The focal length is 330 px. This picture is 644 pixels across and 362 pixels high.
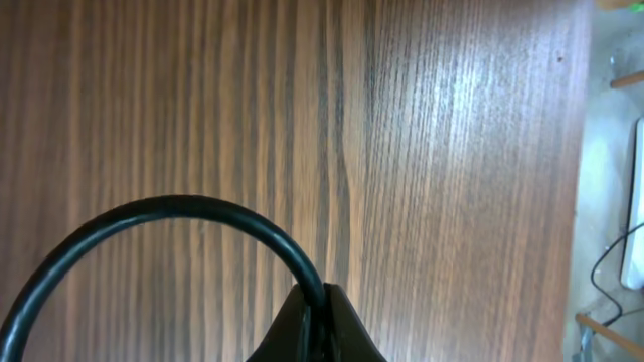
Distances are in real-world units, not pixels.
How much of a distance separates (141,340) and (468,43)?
238 millimetres

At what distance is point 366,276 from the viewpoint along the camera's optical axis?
0.18 m

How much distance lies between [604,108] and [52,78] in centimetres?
148.1

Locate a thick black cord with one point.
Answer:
[181,205]

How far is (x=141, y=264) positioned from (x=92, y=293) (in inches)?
1.03

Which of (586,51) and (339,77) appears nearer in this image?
(339,77)

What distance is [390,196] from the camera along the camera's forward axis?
0.18 m

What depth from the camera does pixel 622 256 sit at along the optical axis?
114.6 cm

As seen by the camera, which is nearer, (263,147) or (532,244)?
(263,147)

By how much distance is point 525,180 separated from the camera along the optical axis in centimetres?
19.6

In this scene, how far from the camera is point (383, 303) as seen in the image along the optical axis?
0.18m

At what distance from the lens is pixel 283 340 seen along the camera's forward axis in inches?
2.41

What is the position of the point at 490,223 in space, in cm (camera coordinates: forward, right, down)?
(19.3, 10.2, 2.6)

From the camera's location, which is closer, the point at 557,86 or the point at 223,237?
the point at 223,237

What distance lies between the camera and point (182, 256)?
0.16m

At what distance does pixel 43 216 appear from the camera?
153 millimetres

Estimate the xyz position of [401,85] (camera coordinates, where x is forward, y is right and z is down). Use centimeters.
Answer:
(18.0, 4.6, -5.2)

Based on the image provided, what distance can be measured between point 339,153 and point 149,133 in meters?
0.10
